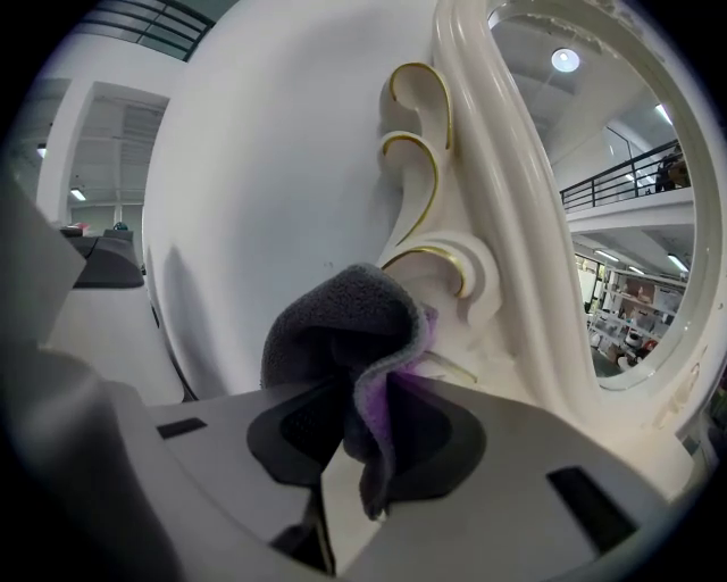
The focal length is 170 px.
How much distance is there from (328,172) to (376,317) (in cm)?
15.2

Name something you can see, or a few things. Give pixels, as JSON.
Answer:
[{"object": "purple underside", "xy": [379, 412]}]

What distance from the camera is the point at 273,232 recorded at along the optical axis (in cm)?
18.5

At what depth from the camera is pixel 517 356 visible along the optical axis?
0.089 metres

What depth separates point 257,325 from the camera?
9.09 inches

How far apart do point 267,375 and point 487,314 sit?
14.2 cm

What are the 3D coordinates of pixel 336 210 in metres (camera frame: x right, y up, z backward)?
(-0.029, 0.075, -0.154)

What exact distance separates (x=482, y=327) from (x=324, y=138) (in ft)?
0.721

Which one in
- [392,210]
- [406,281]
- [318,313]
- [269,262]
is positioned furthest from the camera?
[269,262]

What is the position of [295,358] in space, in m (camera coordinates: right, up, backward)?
(-0.041, -0.040, -0.092)

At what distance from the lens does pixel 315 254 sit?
0.171 metres

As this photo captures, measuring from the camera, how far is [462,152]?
7.5cm

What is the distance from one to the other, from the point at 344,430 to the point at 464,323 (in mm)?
101

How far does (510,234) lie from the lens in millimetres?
72

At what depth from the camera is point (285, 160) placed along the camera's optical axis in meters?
0.160

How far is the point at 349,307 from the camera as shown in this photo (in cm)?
8.0

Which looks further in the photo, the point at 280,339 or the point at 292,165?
the point at 292,165

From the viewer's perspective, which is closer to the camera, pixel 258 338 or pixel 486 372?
pixel 486 372
